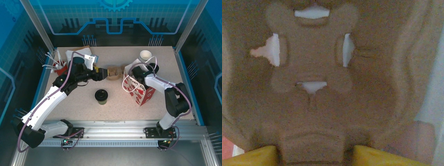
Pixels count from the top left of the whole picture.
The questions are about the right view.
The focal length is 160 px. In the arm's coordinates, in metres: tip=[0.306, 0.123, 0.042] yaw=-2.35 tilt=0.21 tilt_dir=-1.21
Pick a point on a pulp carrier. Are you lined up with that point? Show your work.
Pulp carrier: at (311, 54)
Where the gripper would land: (314, 153)
Gap right in the image ≈ 0.001 m
Gap up in the image ≈ 0.054 m
Image right, in the arm's axes = (cos(yaw), sin(yaw)) = (cos(-2.35), sin(-2.35)) = (-0.703, -0.711)
Image up, in the arm's axes = (-sin(yaw), cos(yaw)) = (0.711, -0.703)
Move = gap right · image right + gap up · image up = 0.001 · (-0.703, -0.711) + 0.054 · (0.711, -0.703) = (0.038, -0.039) m
Target = tip + move = (0.306, 0.123) + (0.038, -0.039) = (0.344, 0.084) m
Distance to move = √(0.038² + (-0.039)²) = 0.054 m
Lined up (within 0.02 m)? 0.054 ≥ 0.02, so no
